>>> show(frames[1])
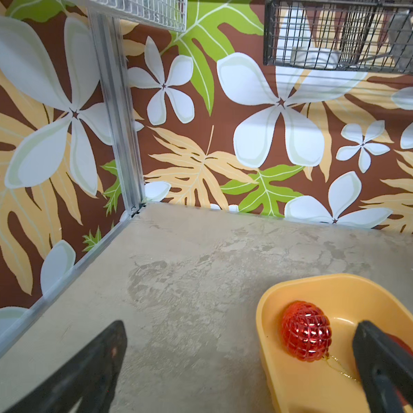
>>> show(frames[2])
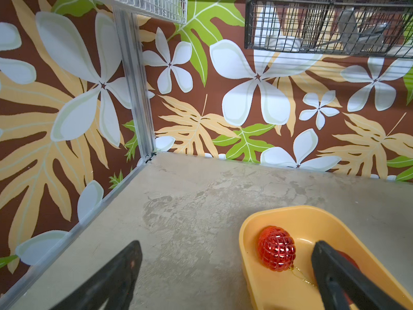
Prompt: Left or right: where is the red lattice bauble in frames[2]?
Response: right

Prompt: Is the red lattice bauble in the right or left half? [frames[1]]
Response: right

